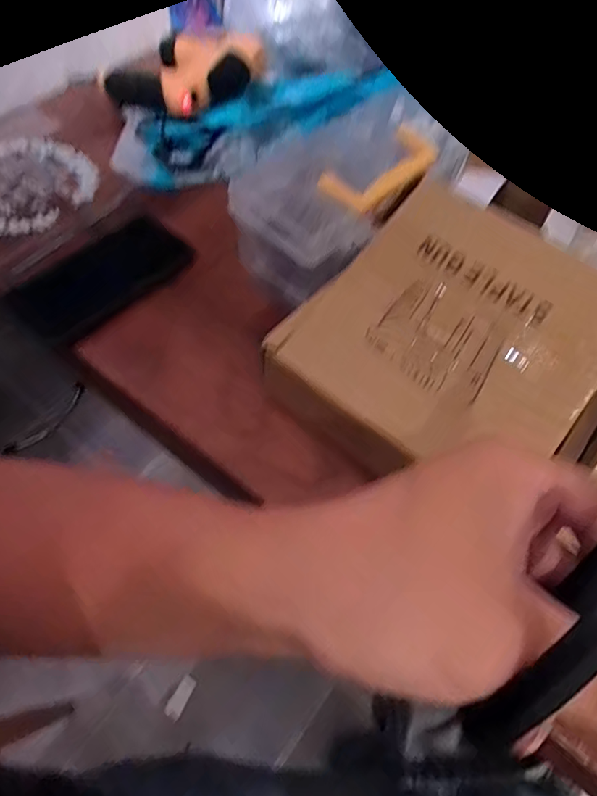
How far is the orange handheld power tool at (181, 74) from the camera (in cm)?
58.7
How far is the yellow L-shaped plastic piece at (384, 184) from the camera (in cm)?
38.9
